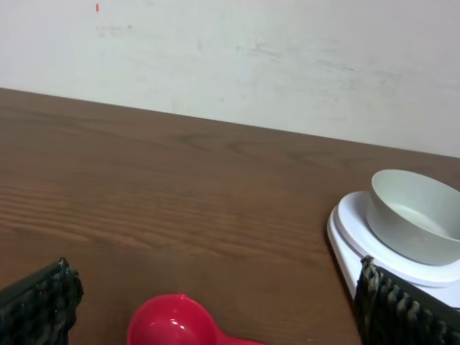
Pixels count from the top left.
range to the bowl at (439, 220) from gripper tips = 36.8 cm
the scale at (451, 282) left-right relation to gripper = right
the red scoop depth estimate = 23.6 cm
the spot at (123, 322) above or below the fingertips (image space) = below
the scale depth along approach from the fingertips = 15.7 cm
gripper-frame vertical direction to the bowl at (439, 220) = down
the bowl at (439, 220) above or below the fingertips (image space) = above
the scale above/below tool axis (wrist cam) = down 16.1 cm
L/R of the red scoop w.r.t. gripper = left
